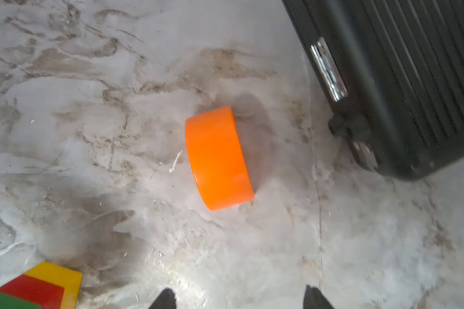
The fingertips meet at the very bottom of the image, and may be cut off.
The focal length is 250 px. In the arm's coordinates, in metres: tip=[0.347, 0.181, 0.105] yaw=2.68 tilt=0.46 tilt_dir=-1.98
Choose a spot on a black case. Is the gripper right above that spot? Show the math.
Black case: at (448, 36)
Going straight down, the gripper lands at: (247, 231)
Gap right in the picture ≈ 0.093 m
Gap up in the picture ≈ 0.104 m
Picture right, in the arm's axes = (cos(yaw), sin(yaw)) = (cos(2.68), sin(2.68)) = (-0.895, 0.445)
Picture up, in the arm's axes = (-sin(yaw), cos(yaw)) = (-0.445, -0.895)
Move = gap right × picture right + gap up × picture up = 0.093 × (-0.895, 0.445) + 0.104 × (-0.445, -0.895) = (-0.130, -0.052) m
New position = tip + move = (0.347, 0.181) + (-0.130, -0.052) = (0.217, 0.129) m
Length of the move = √((-0.130)² + (-0.052)²) = 0.140 m
Lined up (within 0.02 m)? 0.140 ≥ 0.02, so no
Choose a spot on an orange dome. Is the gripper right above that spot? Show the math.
Orange dome: at (219, 158)
Going straight down, the gripper lands at: (247, 231)
Gap right in the picture ≈ -0.016 m
Gap up in the picture ≈ 0.051 m
Picture right, in the arm's axes = (cos(yaw), sin(yaw)) = (cos(2.68), sin(2.68)) = (-0.895, 0.445)
Picture up, in the arm's axes = (-sin(yaw), cos(yaw)) = (-0.445, -0.895)
Move = gap right × picture right + gap up × picture up = -0.016 × (-0.895, 0.445) + 0.051 × (-0.445, -0.895) = (-0.008, -0.053) m
New position = tip + move = (0.347, 0.181) + (-0.008, -0.053) = (0.339, 0.128) m
Length of the move = √((-0.008)² + (-0.053)²) = 0.054 m
Lined up (within 0.02 m)? 0.054 ≥ 0.02, so no
